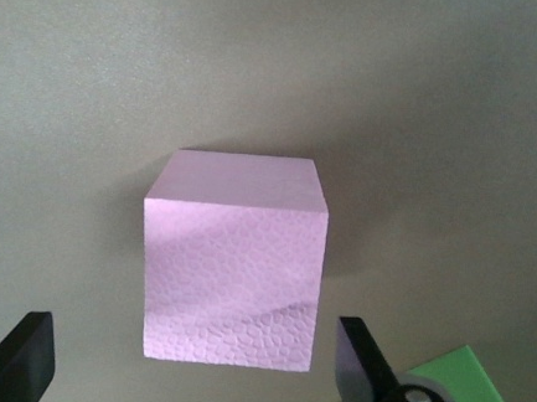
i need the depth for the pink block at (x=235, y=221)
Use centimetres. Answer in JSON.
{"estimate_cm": 15.1}
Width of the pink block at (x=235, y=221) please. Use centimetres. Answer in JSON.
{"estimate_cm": 5.7}
